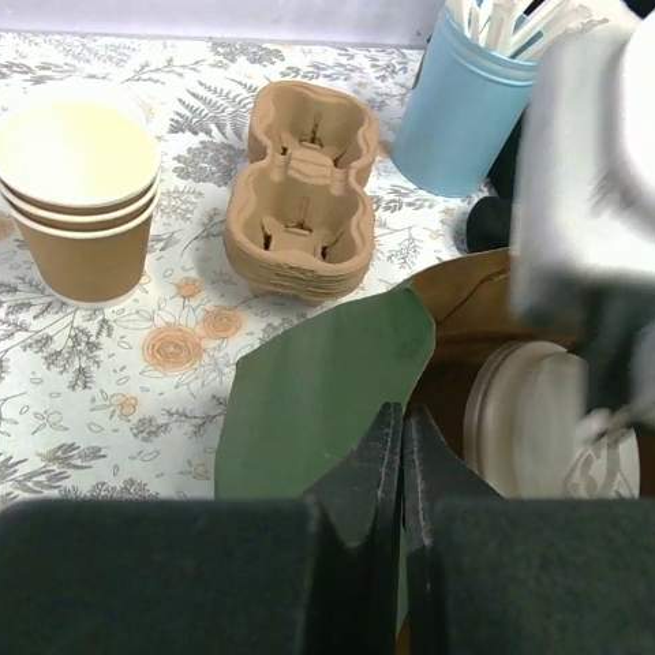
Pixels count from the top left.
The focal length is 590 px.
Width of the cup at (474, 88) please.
99 mm
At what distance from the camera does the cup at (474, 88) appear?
514 mm
